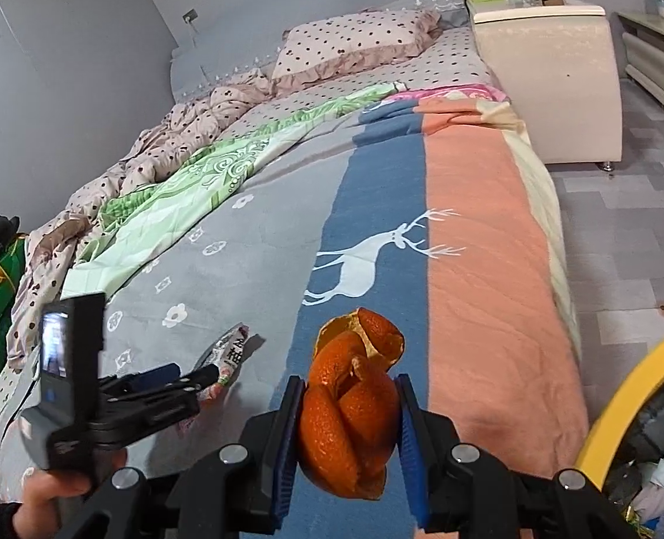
The spot at (146, 468): less than 0.1 metres from camera?
Answer: no
Estimate the true distance between the spot at (512, 12) and the spot at (76, 298).
Answer: 1.240 metres
The spot at (625, 172) is how far from the spot at (146, 468)?
Answer: 1.530 metres
Does the spot at (475, 104) fall at a range of less than 1 metre from the camera?
Answer: yes
Which is farther out, the spot at (625, 172) or the spot at (512, 12)?
Answer: the spot at (625, 172)
